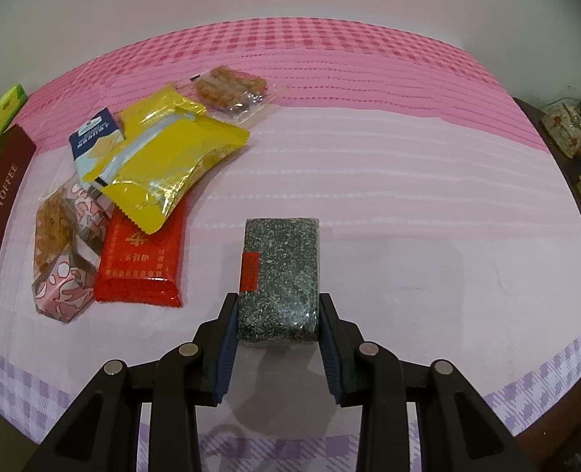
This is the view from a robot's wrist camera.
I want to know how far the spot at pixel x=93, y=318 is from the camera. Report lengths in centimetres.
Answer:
12.3
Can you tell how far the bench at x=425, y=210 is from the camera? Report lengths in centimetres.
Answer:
16.1
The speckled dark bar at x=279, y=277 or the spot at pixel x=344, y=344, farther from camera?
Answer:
speckled dark bar at x=279, y=277
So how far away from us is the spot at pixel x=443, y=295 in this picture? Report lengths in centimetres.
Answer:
13.5
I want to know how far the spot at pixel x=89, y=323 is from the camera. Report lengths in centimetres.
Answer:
12.1
